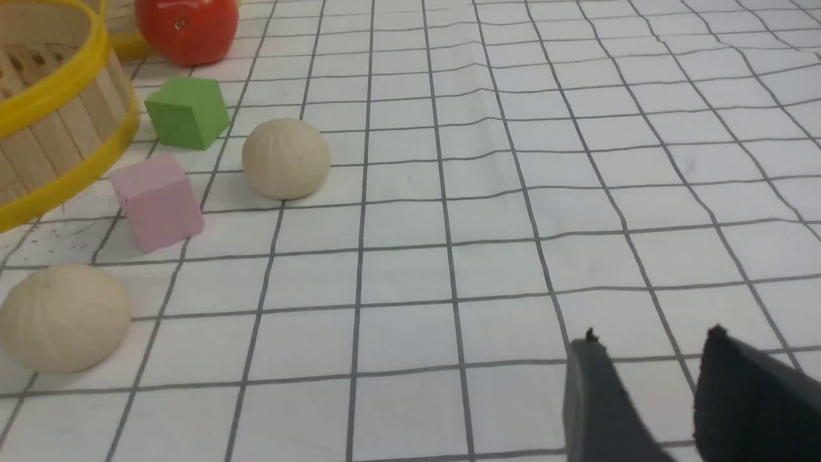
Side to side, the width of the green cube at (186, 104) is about 5 centimeters.
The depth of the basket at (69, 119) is 35 centimeters.
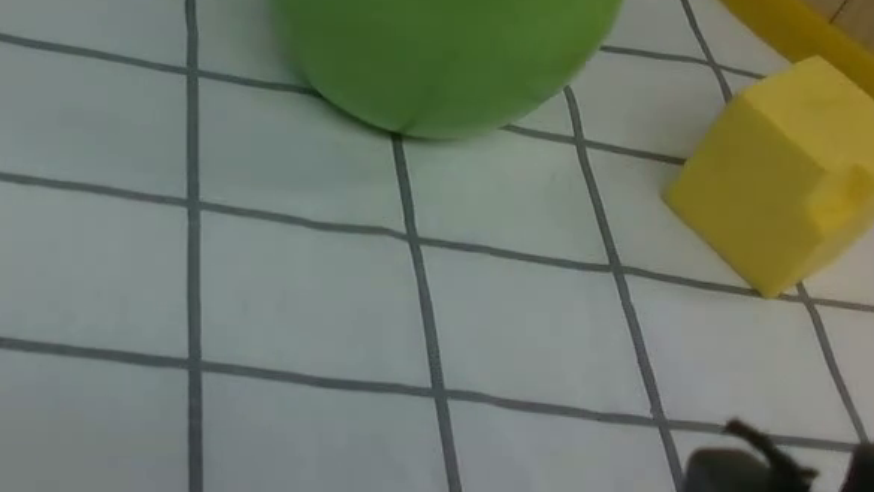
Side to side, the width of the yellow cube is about 5 centimeters.
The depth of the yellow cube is 29 centimeters.
